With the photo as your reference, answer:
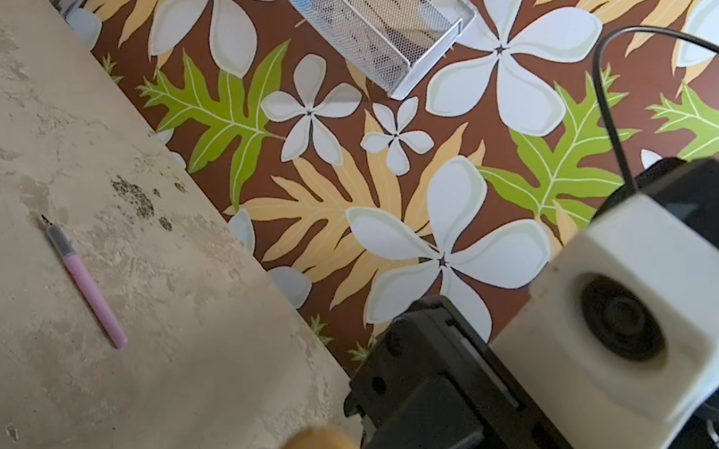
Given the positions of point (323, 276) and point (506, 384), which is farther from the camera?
point (323, 276)

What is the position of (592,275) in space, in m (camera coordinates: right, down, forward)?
(0.048, 0.009, 0.113)

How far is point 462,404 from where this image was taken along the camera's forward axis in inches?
6.08

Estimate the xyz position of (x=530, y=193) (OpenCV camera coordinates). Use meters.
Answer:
(0.219, -0.041, 0.700)

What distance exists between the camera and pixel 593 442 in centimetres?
15.1

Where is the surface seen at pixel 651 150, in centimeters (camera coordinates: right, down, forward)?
(35.7, -8.9, 67.3)

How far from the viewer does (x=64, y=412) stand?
1.046ft

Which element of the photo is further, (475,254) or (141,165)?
(475,254)

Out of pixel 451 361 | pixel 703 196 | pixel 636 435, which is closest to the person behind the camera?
pixel 703 196

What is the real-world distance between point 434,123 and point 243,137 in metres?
0.276

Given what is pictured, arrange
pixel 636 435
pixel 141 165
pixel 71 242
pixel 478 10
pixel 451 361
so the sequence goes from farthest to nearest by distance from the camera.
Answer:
pixel 478 10, pixel 141 165, pixel 71 242, pixel 451 361, pixel 636 435

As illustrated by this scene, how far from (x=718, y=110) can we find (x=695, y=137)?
0.037m

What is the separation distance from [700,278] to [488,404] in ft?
0.232

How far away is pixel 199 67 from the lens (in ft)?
2.432

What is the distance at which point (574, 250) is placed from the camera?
0.112 m

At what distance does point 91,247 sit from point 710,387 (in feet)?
1.448

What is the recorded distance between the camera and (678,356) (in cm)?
10.3

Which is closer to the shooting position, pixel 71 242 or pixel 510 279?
pixel 71 242

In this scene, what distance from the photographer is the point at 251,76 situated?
73.1cm

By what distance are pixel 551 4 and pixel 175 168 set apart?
0.519m

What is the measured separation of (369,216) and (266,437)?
338mm

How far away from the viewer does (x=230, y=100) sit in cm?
74.2

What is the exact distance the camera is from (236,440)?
1.446 feet
